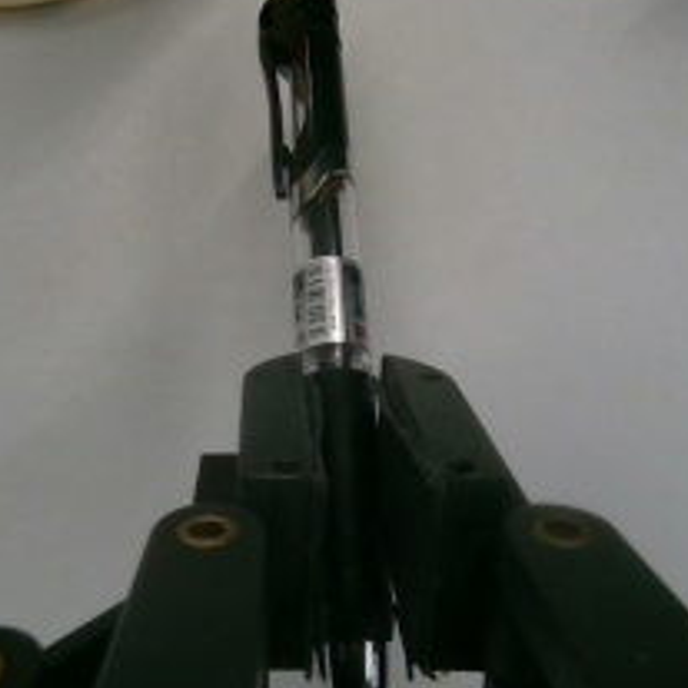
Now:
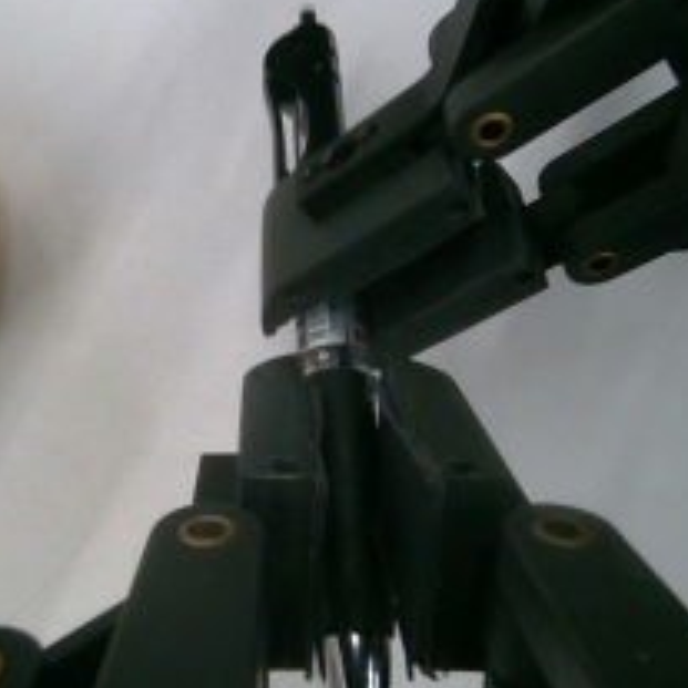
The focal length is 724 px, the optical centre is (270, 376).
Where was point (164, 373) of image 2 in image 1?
hidden
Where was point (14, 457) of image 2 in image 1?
[171, 84]
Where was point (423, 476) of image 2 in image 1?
on the gripper
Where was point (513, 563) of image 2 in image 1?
on the gripper
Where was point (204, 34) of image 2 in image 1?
out of view
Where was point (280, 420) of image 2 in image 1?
on the gripper
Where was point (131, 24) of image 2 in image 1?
out of view
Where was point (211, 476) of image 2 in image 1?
on the gripper
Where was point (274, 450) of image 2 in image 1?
on the gripper
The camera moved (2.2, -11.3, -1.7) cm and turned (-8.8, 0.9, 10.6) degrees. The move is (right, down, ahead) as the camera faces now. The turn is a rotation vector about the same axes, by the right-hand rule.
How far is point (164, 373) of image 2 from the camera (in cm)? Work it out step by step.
Match in image 1: hidden, so can't triangulate
Depth by eye ≈ 18.7 cm
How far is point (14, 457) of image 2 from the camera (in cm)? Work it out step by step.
Match in image 1: (171, 84)
Lens distortion: small
With the camera's turn undone = (171, 84) rotated by (8.8, -0.9, -10.6) degrees = (84, -28)
Disparity in y = -28 − 457 = -485 px
Pixels from centre = -28 − 376 = -404 px
Depth = (focal length × move down − pixels from centre × move ahead) / disparity = (724 × (-11.3) − (-404) × (-1.7)) / (-485) = (-8181.2 − 686.8) / (-485) = -8868 / (-485) = 18.3 cm
